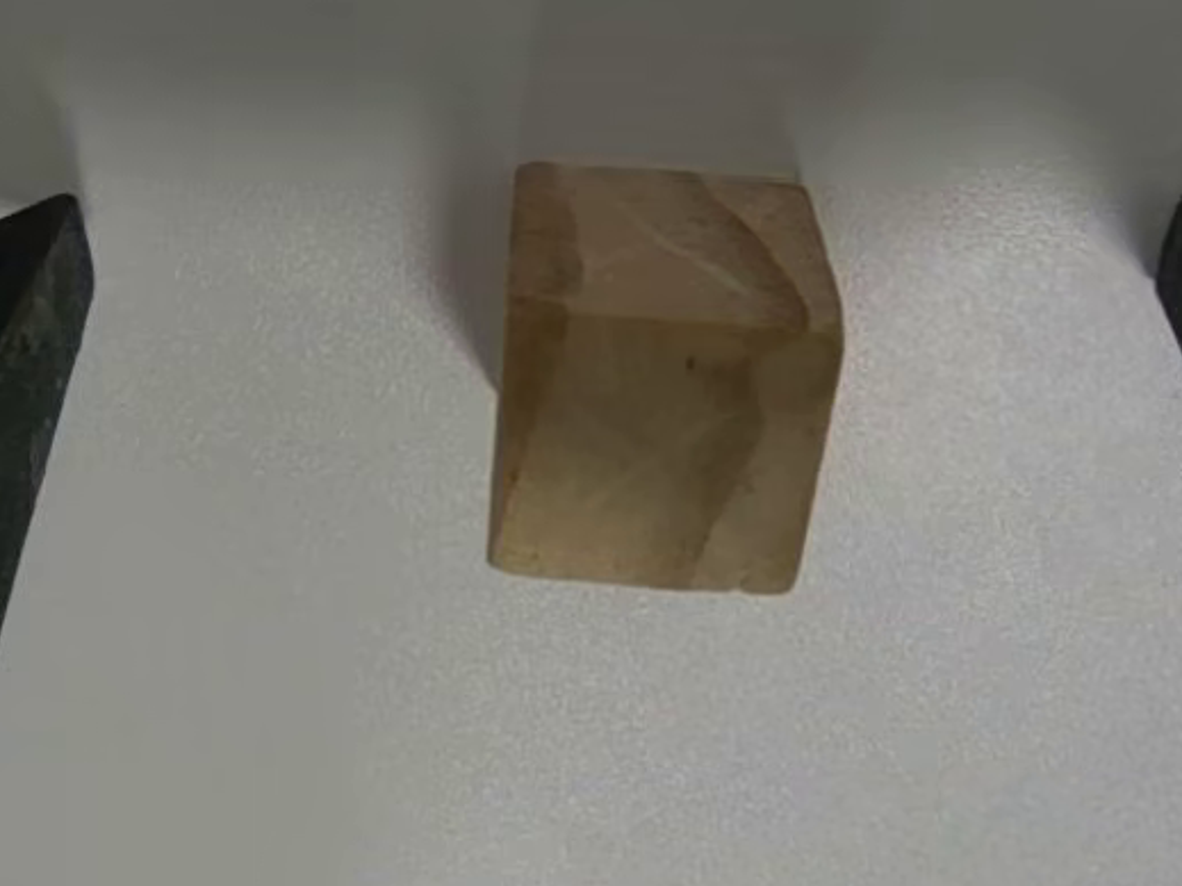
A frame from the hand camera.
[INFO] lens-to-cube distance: 11.0 cm.
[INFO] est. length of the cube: 3.6 cm.
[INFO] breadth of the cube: 2.5 cm.
